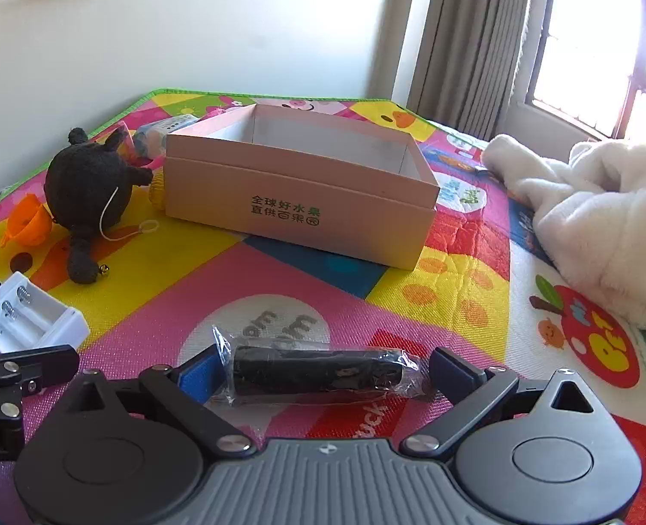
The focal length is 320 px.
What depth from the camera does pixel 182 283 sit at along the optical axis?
0.18m

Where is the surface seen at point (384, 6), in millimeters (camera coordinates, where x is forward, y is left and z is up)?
(945, -236, 1012)

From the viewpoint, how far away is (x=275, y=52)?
2.270ft

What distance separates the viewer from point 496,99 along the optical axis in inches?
55.92

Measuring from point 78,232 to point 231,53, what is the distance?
24.38 inches

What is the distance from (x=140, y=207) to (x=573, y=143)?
207.3 cm

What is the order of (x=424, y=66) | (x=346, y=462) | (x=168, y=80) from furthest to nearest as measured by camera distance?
1. (x=424, y=66)
2. (x=168, y=80)
3. (x=346, y=462)

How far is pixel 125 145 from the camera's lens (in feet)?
0.94

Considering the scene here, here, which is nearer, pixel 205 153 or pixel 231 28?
pixel 205 153

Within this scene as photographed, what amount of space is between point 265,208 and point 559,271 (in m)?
0.30

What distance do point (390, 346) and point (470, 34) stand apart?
1957 mm

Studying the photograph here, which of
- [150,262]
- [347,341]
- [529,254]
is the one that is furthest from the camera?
[529,254]

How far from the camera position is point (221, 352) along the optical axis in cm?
11.0

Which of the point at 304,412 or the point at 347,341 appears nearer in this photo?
the point at 304,412

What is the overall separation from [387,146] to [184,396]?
347 mm

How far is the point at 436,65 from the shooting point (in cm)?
153.2

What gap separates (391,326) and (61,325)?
17.4 centimetres

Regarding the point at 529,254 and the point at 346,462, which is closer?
the point at 346,462

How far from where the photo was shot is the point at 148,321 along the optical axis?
150 millimetres

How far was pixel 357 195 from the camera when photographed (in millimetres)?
199

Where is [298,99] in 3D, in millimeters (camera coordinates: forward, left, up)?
(661, 57, 369)

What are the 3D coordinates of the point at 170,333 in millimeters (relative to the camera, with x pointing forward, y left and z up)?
(147, 78, -36)

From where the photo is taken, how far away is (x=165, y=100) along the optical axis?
0.49 m
